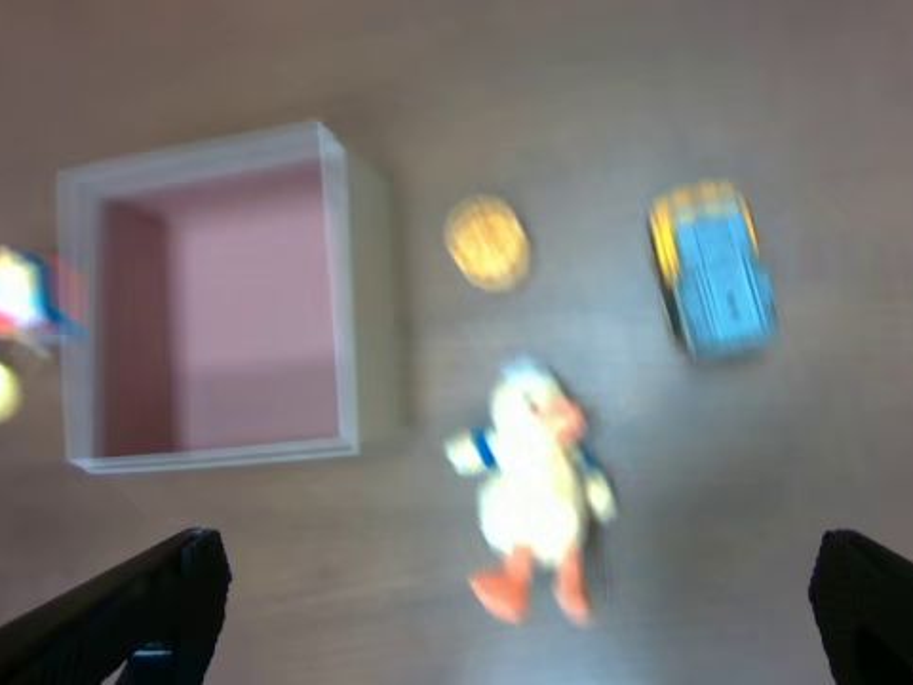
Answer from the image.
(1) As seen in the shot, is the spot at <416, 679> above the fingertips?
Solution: Nope.
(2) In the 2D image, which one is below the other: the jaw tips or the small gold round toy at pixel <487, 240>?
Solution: The jaw tips.
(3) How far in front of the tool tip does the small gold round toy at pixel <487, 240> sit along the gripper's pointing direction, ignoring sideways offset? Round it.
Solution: About 13 in.
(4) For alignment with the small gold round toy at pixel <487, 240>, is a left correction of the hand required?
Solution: Yep
